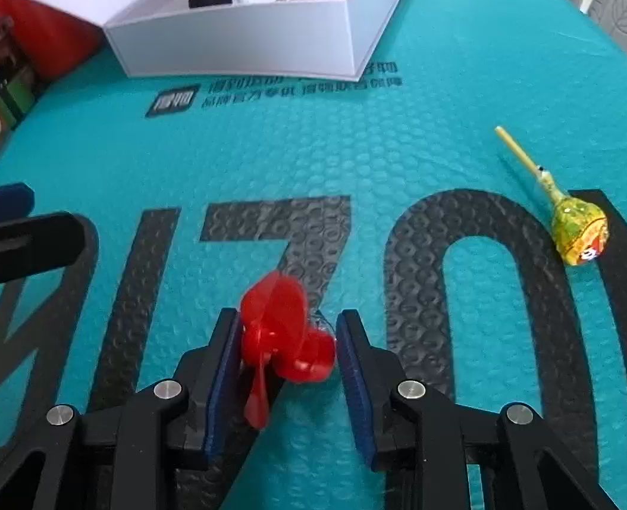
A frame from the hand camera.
### Which is nearer in depth, the lollipop located at (573, 228) or the open white box located at (274, 13)?
The lollipop

### Next: the surface at (381, 29) or the teal mat located at (238, 150), which is closer to the camera?
The teal mat located at (238, 150)

### How far away does the surface at (424, 36) sit from the point where this was shot? [centimetres]
24.2 cm

### Which is nearer in depth, the surface at (107, 293) or the red toy located at (283, 338)?
The red toy located at (283, 338)

### Farther one, the surface at (22, 37) or the surface at (92, 272)?
The surface at (22, 37)

